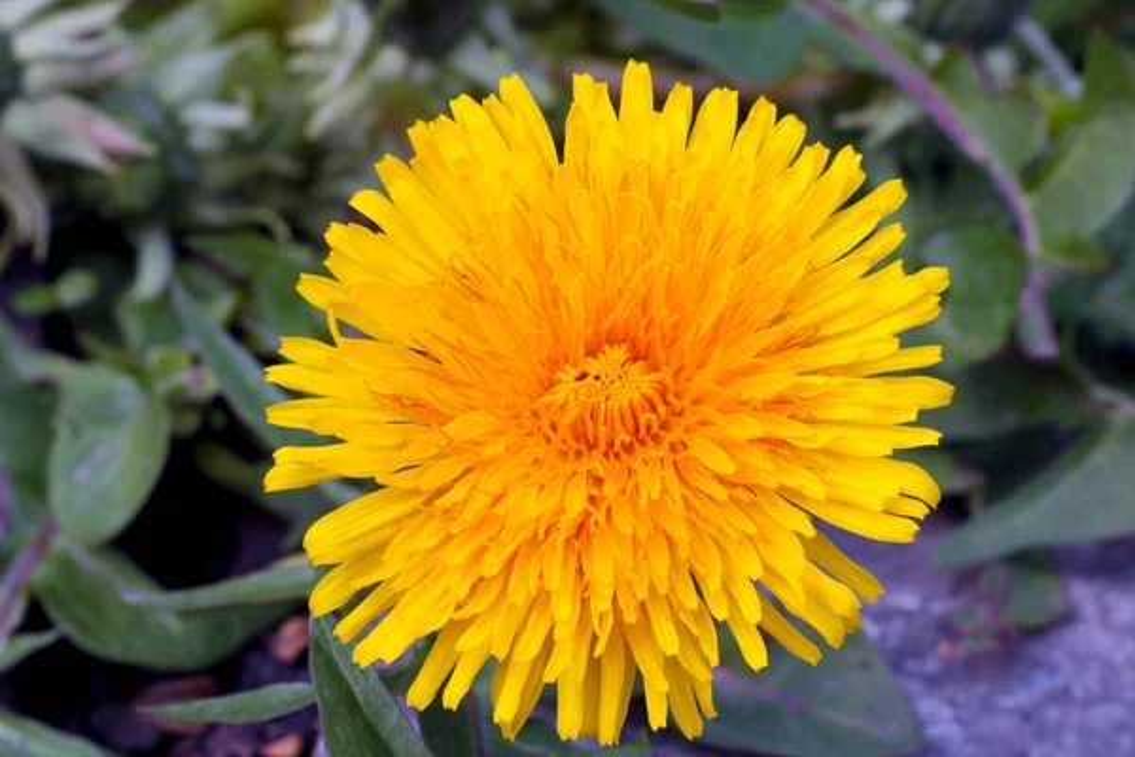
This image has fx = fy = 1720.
farther from viewpoint the green leaf at column 135, row 627 vs pixel column 825, row 110: Pixel column 825, row 110.
pixel column 258, row 135 ↔ pixel column 1109, row 309 distance: 0.076 metres.
the orange flower center at column 606, row 405 distance from the green leaf at column 135, row 627: 0.047 metres.
spatial distance pixel column 825, row 110 to pixel column 697, row 415: 0.069 metres.
depth of the orange flower center at column 606, row 405: 0.101 metres.
depth at pixel column 1109, row 309: 0.149 metres.
pixel column 258, row 135 depth value: 0.154 metres.
sensor-to-pixel column 697, row 415 distance: 0.101 metres.
